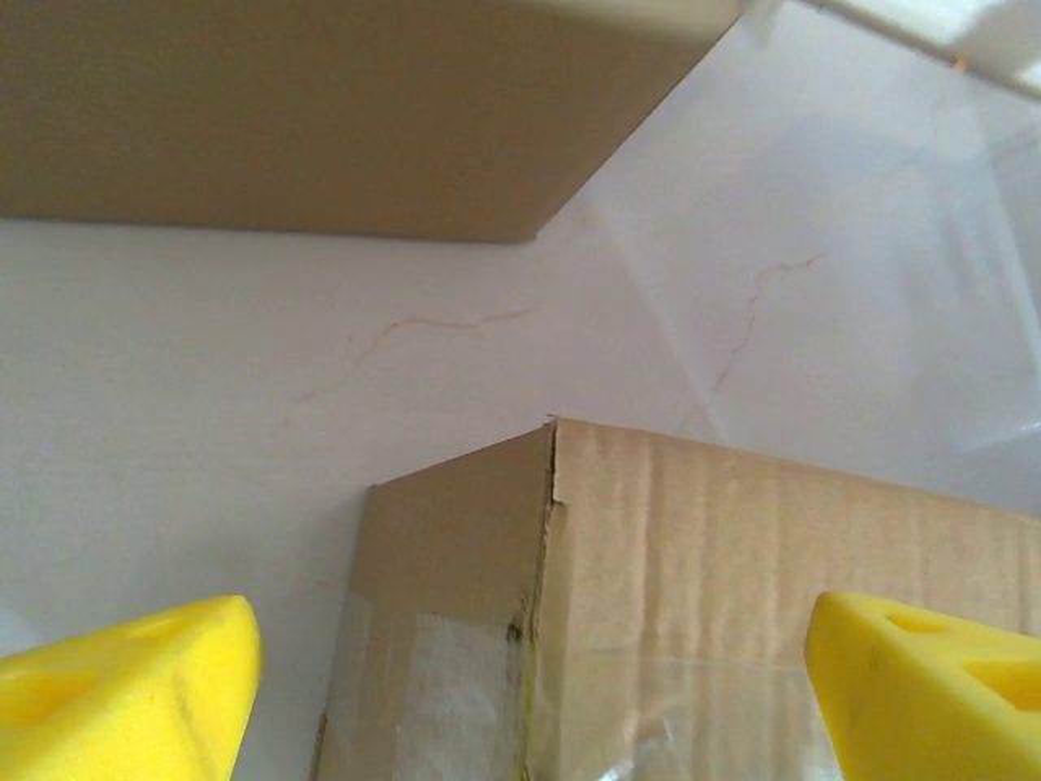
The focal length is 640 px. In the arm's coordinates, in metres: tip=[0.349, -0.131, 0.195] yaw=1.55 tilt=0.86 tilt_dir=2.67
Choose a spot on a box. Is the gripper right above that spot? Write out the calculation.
Box: at (579, 602)
Spot straight below the gripper: (327, 606)
Gap right in the image: about 0.017 m
Gap up in the image: about 0.003 m
Image right, in the arm's axes = (cos(yaw), sin(yaw)) = (cos(1.55), sin(1.55)) = (0.021, 1.000)
Image up, in the arm's axes = (-sin(yaw), cos(yaw)) = (-1.000, 0.021)
Move = gap right * image right + gap up * image up = 0.017 * (0.021, 1.000) + 0.003 * (-1.000, 0.021) = (-0.003, 0.017) m
Goal = tip + move = (0.349, -0.131) + (-0.003, 0.017) = (0.346, -0.114) m
Distance to move = sqrt((-0.003)^2 + 0.017^2) = 0.017 m
Lined up (within 0.02 m)? 0.017 < 0.02, so yes
